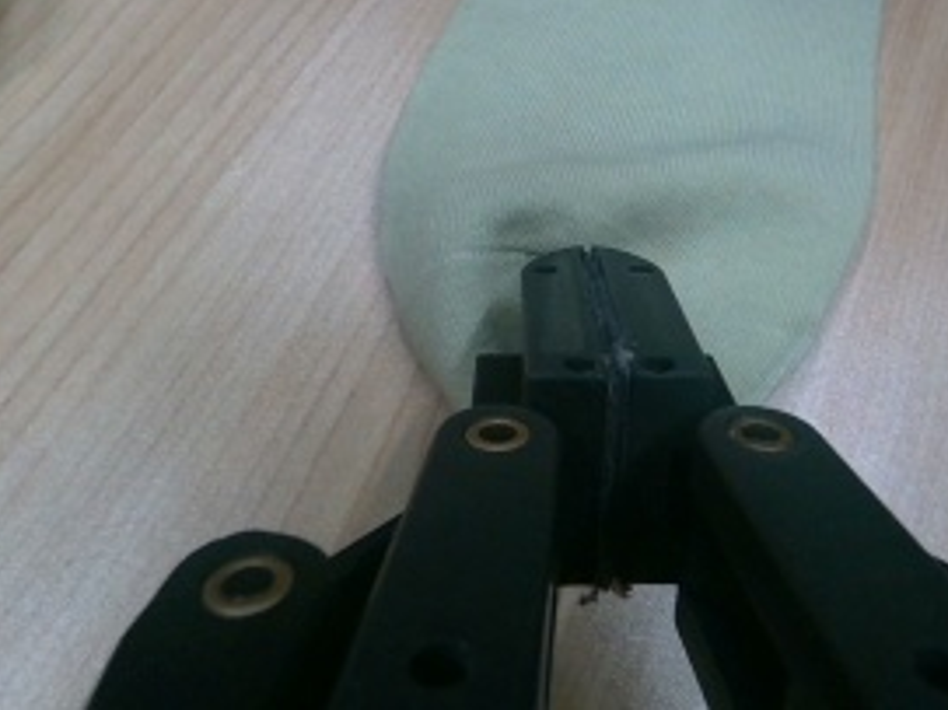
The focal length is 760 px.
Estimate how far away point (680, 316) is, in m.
0.086
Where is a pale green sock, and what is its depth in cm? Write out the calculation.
Position in the image: (641, 113)
Edges: (397, 136), (872, 136)
Size in the image = 872 - 397 = 475 px
Actual size ~ 8.4 cm
Distance = focal length * actual size / size in the image = 760 * 8.4 / 475 = 13.4 cm
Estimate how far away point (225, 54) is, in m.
0.136
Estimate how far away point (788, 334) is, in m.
0.117
